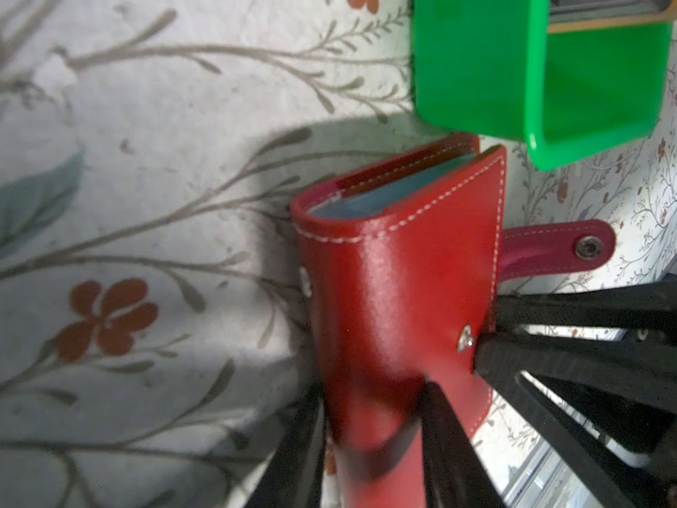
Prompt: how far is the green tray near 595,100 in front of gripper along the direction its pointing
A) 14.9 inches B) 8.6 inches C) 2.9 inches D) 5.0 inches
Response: C)

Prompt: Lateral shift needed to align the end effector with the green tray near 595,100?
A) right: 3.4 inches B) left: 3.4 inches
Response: A)

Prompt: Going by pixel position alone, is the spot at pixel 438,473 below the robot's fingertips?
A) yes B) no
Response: A)

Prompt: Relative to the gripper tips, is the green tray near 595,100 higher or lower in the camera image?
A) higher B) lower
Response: A)

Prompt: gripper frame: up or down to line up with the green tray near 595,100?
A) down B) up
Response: B)

